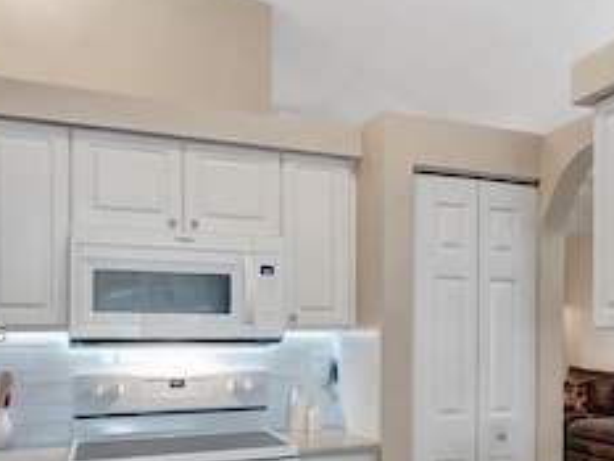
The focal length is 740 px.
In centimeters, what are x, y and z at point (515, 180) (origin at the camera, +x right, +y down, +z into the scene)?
(96, -24, 337)

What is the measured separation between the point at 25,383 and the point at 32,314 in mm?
383

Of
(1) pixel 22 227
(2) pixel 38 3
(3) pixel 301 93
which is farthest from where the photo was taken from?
(3) pixel 301 93

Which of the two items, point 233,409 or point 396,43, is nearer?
point 233,409

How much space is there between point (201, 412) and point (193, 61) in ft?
5.60

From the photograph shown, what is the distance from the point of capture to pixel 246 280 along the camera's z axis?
3.31 m

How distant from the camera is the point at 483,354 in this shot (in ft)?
10.6

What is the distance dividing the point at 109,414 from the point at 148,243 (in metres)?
0.77

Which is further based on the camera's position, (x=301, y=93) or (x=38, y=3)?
(x=301, y=93)

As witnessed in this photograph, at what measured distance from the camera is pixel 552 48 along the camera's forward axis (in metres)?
3.87

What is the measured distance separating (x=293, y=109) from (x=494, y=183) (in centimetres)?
261

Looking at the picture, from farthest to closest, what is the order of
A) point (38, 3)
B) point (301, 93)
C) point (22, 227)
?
1. point (301, 93)
2. point (38, 3)
3. point (22, 227)

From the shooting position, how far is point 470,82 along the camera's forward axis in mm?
4536

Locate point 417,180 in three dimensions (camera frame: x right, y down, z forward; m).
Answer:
(0.50, -0.22, 3.28)

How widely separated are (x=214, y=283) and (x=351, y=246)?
0.62 meters

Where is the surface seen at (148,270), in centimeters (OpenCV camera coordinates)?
(-58, 18, 324)

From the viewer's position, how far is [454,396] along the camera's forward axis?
3189 mm

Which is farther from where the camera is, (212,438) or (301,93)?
(301,93)

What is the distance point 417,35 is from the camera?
162 inches

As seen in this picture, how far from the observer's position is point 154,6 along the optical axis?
159 inches

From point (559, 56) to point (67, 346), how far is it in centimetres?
277

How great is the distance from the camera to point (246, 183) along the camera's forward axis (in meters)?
3.43

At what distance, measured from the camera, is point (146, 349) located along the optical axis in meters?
3.51
